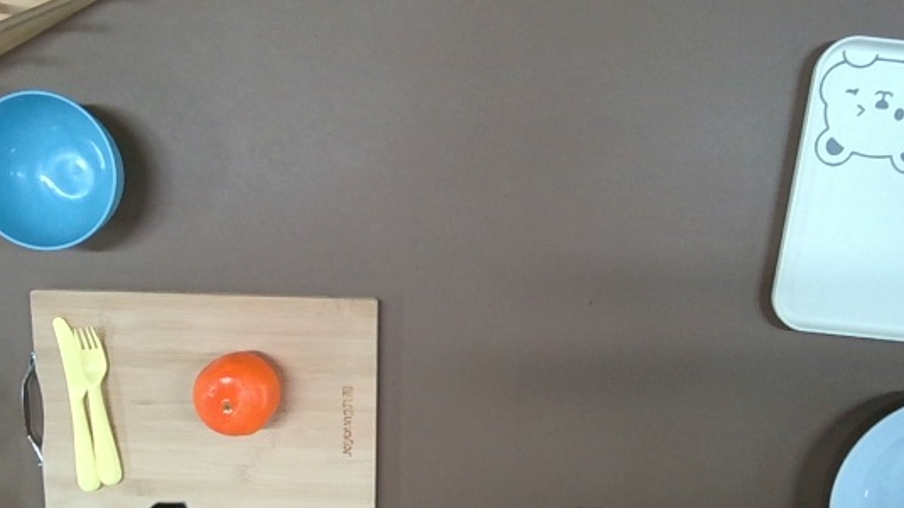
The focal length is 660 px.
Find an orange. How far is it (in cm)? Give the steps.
Pixel: (236, 395)
Edges: (193, 394), (282, 394)
Apparent span = 282 - 193 = 89 px
True span: about 7.8 cm
Depth = focal length * true span / apparent span = 660 * 7.8 / 89 = 57.8 cm
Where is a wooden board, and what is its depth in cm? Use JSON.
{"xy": [302, 476], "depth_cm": 64.1}
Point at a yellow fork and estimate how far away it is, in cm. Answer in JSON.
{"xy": [98, 412], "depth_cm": 62.8}
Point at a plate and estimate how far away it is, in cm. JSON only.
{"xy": [898, 502], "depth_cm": 63.7}
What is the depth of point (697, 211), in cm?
60.4
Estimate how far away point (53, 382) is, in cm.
63.1
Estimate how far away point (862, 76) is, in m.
0.579
